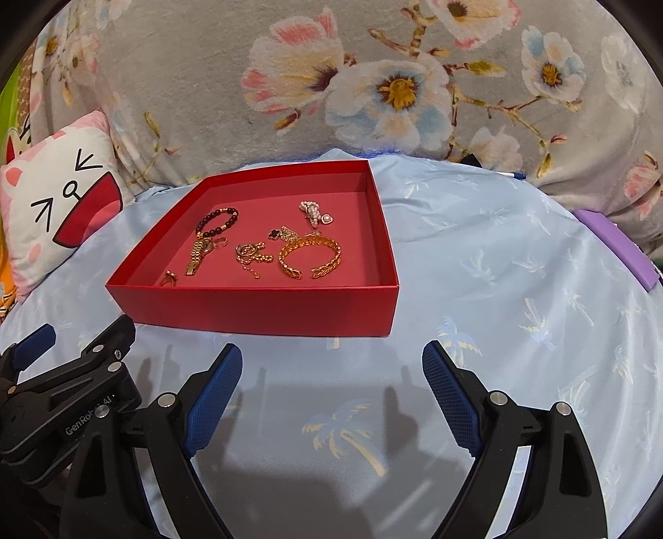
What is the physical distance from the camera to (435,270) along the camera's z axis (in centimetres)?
22.7

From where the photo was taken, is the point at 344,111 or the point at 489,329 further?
the point at 344,111

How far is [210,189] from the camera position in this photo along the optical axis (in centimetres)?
34.2

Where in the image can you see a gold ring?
(168, 278)

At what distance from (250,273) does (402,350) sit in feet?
0.51

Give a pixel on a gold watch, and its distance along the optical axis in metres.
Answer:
(199,253), 0.250 metres

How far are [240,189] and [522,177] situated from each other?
53.9cm

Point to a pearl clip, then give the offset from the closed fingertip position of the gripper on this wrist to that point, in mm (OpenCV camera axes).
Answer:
(313,212), offset (-24, -113, 158)

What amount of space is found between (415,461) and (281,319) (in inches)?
4.77

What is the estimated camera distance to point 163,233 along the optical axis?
0.810 feet

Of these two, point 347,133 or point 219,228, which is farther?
point 347,133

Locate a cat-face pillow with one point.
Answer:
[62,199]

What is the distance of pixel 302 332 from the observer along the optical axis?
0.577 ft

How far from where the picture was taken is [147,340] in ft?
0.57

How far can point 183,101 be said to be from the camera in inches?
13.09

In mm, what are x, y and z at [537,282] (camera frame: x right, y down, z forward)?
(212, 4, 204)

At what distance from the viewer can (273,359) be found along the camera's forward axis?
0.545 feet

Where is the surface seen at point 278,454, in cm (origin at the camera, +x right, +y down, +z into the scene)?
(-3.0, 9.7, 11.5)

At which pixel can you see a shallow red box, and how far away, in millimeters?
(257, 305), 158 millimeters

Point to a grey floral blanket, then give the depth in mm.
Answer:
[332,83], 330 mm

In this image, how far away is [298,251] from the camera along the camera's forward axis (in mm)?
253

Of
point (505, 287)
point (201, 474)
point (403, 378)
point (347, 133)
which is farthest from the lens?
point (347, 133)

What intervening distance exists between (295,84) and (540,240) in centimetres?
44.3
